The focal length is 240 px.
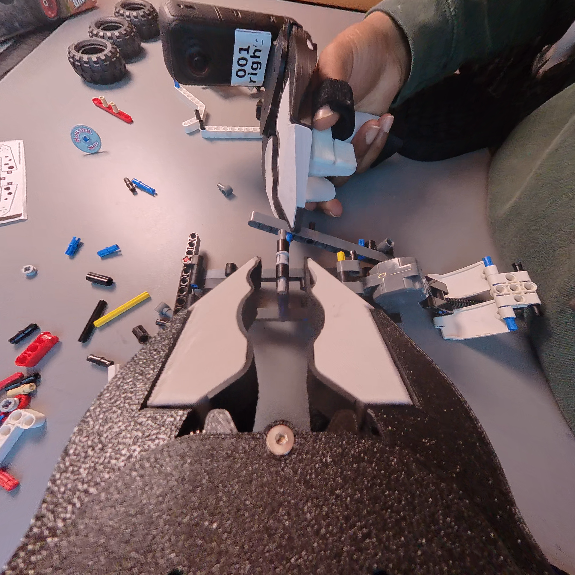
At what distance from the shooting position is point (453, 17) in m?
0.196

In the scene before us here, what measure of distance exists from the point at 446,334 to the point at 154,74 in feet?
1.446

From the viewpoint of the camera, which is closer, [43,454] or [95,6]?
[43,454]

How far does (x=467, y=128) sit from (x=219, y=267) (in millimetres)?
317

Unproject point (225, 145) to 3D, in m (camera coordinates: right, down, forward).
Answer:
(-0.067, -0.155, 0.263)

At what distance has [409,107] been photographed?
11.02 inches

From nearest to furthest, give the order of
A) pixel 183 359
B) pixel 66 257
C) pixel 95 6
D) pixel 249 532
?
1. pixel 249 532
2. pixel 183 359
3. pixel 66 257
4. pixel 95 6

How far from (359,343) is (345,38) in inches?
8.70

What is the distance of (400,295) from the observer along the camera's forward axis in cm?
15.3

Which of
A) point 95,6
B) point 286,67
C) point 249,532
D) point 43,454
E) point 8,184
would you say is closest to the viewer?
point 249,532

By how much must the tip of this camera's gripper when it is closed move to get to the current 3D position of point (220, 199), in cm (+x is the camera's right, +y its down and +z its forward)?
(-6.4, -7.0, 7.9)

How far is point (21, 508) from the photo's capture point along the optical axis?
0.130 m

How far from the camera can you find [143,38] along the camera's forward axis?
33.5 cm

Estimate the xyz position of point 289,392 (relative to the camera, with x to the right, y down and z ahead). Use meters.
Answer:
(0.001, 0.072, 0.166)

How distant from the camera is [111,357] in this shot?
166 mm

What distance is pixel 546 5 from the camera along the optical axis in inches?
8.49

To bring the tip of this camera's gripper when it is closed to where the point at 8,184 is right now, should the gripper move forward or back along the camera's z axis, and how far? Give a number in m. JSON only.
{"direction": "forward", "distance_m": 0.065}

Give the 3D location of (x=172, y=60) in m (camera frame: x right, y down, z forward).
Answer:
(-0.086, -0.169, 0.180)

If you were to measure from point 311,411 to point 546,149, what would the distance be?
0.290 metres

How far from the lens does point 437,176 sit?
269mm

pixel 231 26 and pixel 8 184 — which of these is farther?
pixel 8 184

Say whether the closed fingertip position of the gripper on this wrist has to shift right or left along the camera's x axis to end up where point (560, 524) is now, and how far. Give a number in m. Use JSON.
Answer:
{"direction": "right", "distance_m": 0.164}

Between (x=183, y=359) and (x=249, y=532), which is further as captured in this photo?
(x=183, y=359)

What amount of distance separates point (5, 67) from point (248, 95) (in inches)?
11.41

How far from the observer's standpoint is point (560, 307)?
17.9 centimetres

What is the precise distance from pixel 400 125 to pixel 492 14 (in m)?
0.095

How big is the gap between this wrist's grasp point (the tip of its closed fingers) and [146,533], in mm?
128
